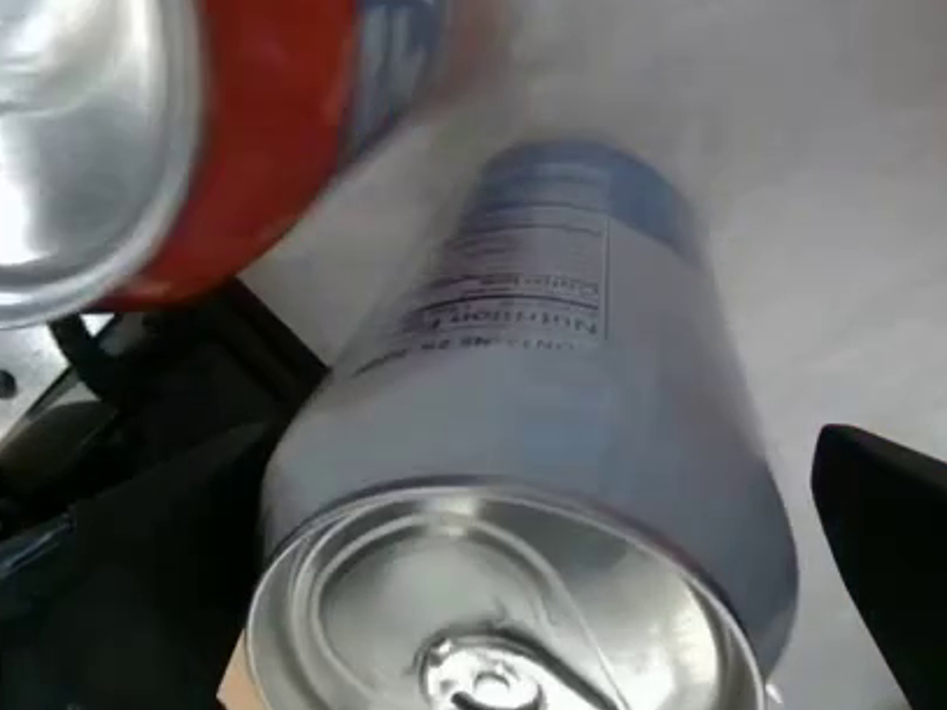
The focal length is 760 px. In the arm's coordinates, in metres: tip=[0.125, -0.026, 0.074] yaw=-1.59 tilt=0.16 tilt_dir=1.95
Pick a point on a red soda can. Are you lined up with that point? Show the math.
Red soda can: pixel (266, 115)
Spot straight below the gripper: (525, 460)
Error right in the image ≈ -0.023 m
Error up in the image ≈ 0.053 m
Image right, in the arm's axes = (cos(yaw), sin(yaw)) = (cos(-1.59), sin(-1.59)) = (-0.019, -1.000)
Image up, in the arm's axes = (-sin(yaw), cos(yaw)) = (1.000, -0.019)
Move = error right × image right + error up × image up = -0.023 × (-0.019, -1.000) + 0.053 × (1.000, -0.019) = (0.053, 0.022) m
New position = tip + move = (0.125, -0.026) + (0.053, 0.022) = (0.178, -0.004) m
Length of the move = √(0.053² + 0.022²) = 0.057 m
Lined up (within 0.02 m)? 0.057 ≥ 0.02, so no
